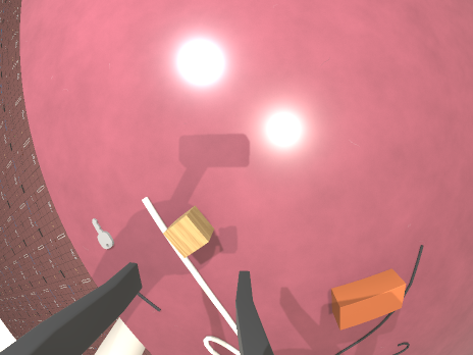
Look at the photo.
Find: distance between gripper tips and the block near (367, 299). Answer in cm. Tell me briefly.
roughly 18.2 centimeters
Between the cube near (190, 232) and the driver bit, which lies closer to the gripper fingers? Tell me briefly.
Closest is the cube.
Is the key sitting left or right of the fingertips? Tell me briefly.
Left, that's it.
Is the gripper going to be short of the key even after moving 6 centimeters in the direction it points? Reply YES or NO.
YES
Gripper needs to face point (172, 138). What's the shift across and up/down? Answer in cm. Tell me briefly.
Slide 3.4 centimeters to the left and 8.8 centimeters up.
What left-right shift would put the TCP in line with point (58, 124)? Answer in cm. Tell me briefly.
18.9 centimeters to the left, roughly.
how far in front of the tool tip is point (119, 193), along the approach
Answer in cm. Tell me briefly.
Around 9.0 centimeters to go.
